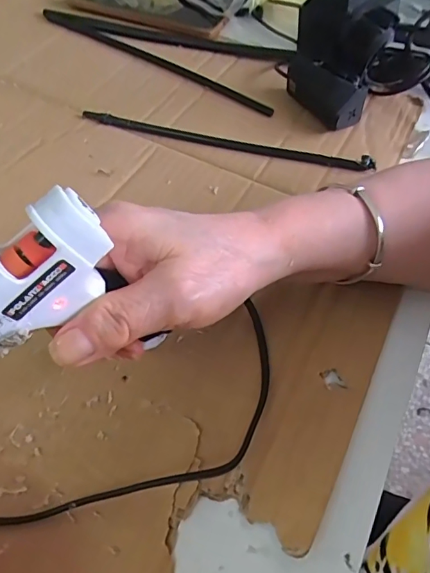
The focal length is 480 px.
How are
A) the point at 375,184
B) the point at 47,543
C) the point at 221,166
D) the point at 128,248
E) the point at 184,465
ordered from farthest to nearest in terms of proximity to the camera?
the point at 221,166 → the point at 375,184 → the point at 184,465 → the point at 47,543 → the point at 128,248

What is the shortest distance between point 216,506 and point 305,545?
0.149 feet

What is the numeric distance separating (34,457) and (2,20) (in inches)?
18.26

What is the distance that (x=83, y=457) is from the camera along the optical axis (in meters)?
0.241

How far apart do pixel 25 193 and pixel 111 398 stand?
180 millimetres

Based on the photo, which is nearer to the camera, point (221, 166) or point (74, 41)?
point (221, 166)

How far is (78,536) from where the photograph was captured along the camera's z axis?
0.219 m

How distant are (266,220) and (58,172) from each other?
0.203m

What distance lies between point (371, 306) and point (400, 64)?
289mm

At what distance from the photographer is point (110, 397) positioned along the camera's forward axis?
0.261 meters

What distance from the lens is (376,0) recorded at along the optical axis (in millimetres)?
486

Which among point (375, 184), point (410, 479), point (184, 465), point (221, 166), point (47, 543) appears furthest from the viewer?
point (410, 479)

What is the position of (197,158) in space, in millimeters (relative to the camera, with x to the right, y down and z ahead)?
(-14, -104, 387)

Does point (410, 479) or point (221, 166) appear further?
point (410, 479)

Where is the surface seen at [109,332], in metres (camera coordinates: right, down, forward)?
(-0.042, 0.018, 0.188)

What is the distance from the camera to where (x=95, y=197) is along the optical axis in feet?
1.182

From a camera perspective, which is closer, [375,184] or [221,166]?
[375,184]

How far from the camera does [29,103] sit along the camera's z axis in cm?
41.9

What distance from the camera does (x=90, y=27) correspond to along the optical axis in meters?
0.492

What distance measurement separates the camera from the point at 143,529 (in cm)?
22.4

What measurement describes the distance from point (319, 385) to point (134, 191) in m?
0.196

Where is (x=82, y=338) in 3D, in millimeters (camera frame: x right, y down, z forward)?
(-52, 21, 187)

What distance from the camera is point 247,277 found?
0.699 ft
